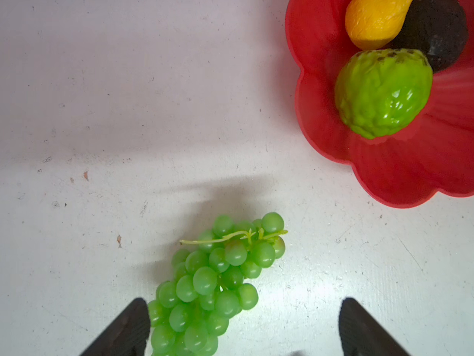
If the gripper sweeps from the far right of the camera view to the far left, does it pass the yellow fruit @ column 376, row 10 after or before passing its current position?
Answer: before
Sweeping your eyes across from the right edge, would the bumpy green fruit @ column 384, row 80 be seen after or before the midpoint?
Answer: before
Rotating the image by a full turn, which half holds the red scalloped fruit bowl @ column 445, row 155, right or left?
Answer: right
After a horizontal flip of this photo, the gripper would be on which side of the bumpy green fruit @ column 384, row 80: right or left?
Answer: right
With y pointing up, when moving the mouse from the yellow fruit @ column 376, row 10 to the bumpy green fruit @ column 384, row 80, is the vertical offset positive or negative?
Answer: negative
